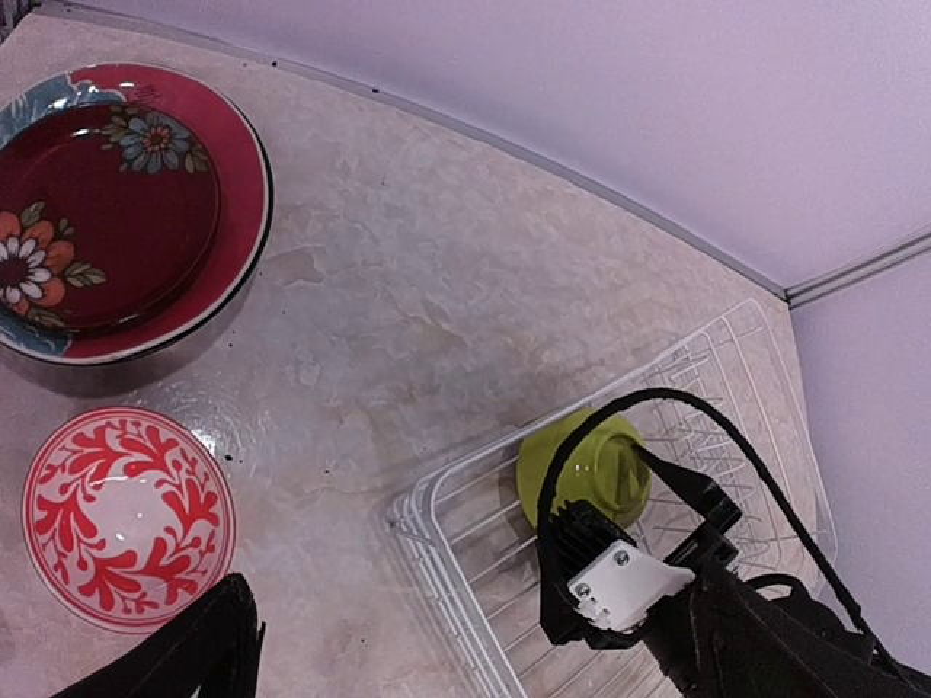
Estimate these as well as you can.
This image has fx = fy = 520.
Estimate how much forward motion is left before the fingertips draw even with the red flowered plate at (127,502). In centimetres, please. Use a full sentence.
Ignoring sideways offset, the red flowered plate at (127,502) is ahead of the fingertips along the approach axis by 11.5 cm.
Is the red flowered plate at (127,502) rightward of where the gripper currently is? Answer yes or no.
no
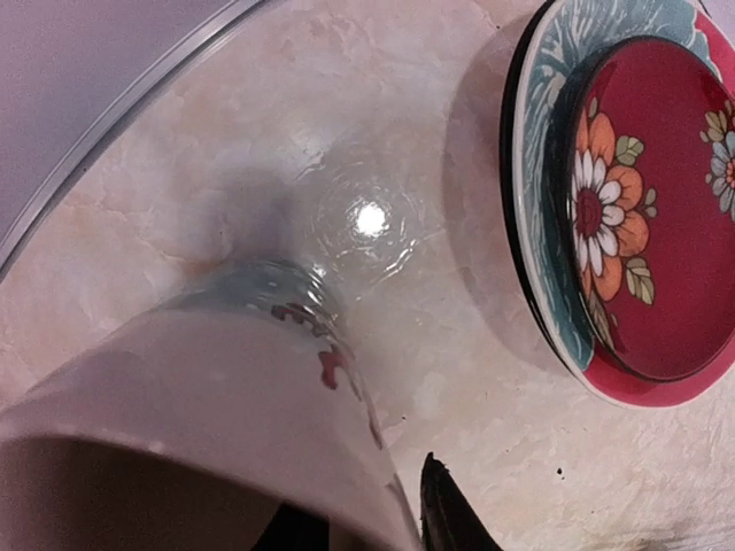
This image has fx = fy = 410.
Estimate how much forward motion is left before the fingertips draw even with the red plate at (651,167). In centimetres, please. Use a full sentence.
Ignoring sideways offset, the red plate is ahead of the fingertips along the approach axis by 8.8 cm.
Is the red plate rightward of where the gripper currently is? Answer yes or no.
yes
